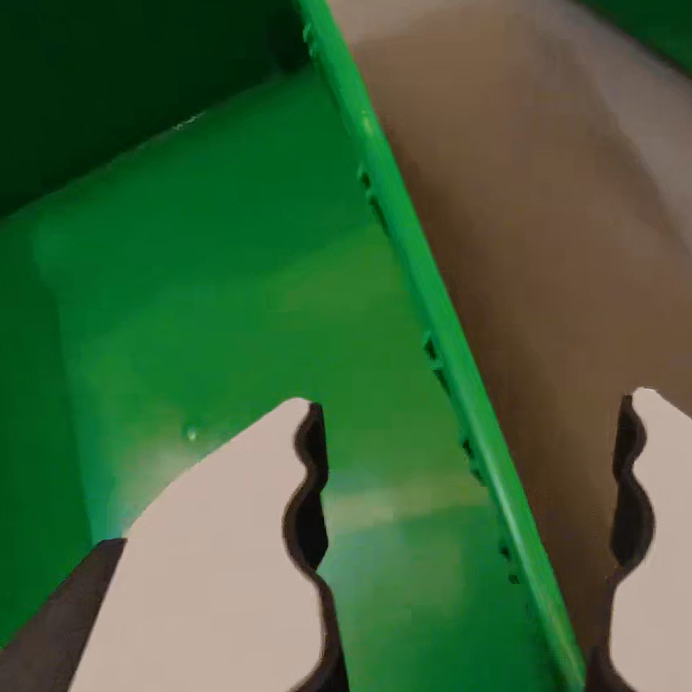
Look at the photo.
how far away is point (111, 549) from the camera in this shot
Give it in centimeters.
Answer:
The camera is 9.3 cm from point (111, 549).
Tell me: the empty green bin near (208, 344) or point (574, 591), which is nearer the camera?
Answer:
Point (574, 591), it seems.
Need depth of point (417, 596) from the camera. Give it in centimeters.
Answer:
Point (417, 596) sits about 19.4 cm away.
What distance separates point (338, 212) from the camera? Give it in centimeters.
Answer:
That's 26.0 cm.
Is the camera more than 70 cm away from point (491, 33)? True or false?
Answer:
False.
